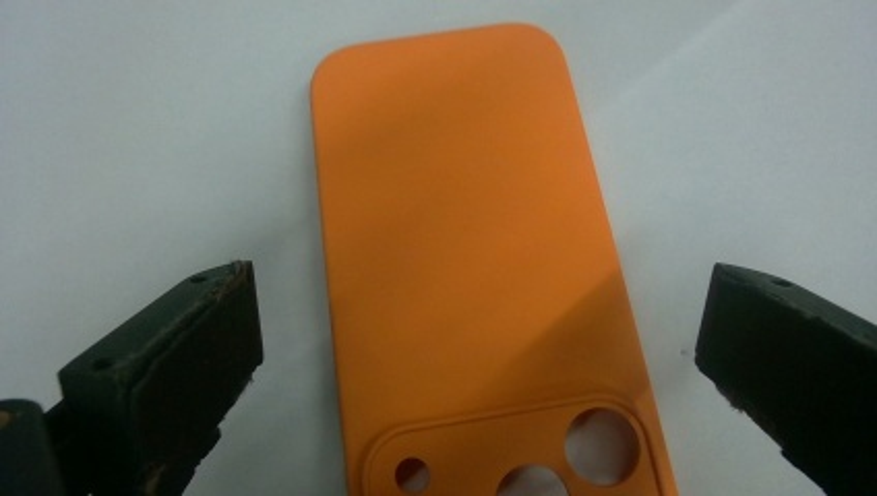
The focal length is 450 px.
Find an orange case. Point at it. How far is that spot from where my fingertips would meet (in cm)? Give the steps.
Where the fingertips would meet: pixel (479, 273), depth ≈ 11.2 cm
Orange case: pixel (485, 337), depth ≈ 11.2 cm
Forward = object depth − fingertip depth = 11.2 − 11.2 = 0.0 cm
Right of the fingertips ≈ 0.1 cm
Down from the fingertips ≈ 1.6 cm
Distance = √(forward² + right² + down²) = √(0.0² + 0.1² + 1.6²) = 1.6 cm
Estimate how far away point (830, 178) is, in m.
0.13
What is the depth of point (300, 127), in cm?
13.6
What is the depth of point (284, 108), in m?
0.14
